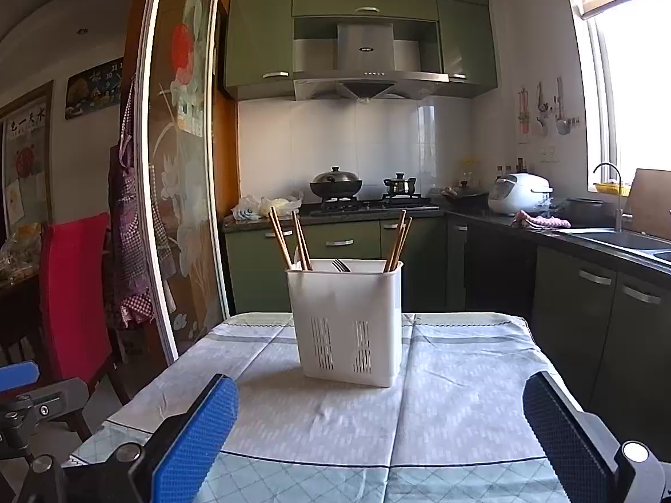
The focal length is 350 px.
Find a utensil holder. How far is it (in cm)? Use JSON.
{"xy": [346, 313], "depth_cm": 43.2}
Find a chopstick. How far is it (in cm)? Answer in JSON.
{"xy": [286, 254], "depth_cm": 43.9}
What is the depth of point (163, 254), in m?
1.051
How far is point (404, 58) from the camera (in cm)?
218.9
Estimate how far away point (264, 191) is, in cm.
230.3
